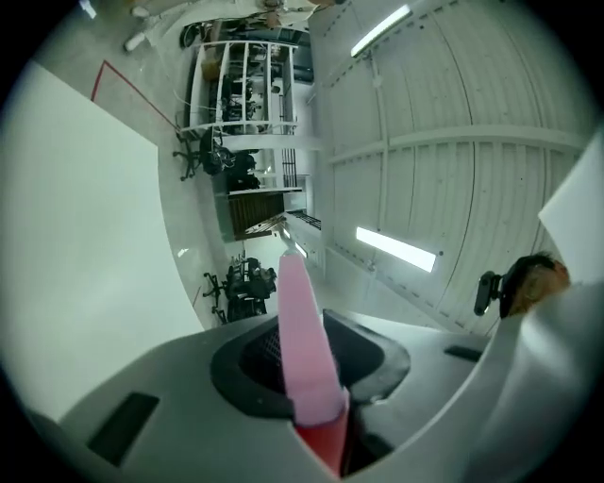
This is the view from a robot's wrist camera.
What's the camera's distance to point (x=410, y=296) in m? about 1.76 m
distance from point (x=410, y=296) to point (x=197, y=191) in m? about 3.97 m
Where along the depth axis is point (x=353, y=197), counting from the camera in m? about 2.65 m
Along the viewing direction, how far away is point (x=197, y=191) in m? about 2.20 m
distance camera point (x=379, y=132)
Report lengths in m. about 1.71 m
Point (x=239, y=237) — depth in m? about 4.39 m
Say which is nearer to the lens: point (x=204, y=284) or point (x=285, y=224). point (x=204, y=284)
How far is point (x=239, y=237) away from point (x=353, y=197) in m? about 3.61 m
